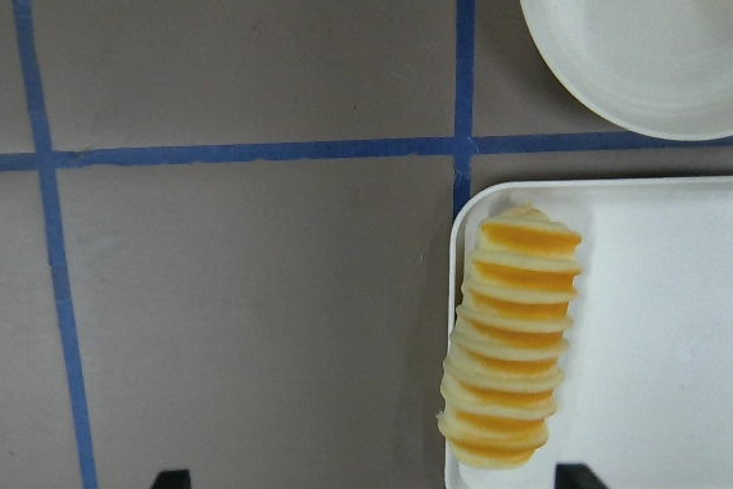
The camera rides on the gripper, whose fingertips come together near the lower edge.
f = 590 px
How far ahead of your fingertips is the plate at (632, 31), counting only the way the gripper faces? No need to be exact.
17 centimetres

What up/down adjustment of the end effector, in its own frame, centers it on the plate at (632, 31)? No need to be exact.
up: 17 centimetres

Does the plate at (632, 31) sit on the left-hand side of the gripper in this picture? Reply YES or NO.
NO

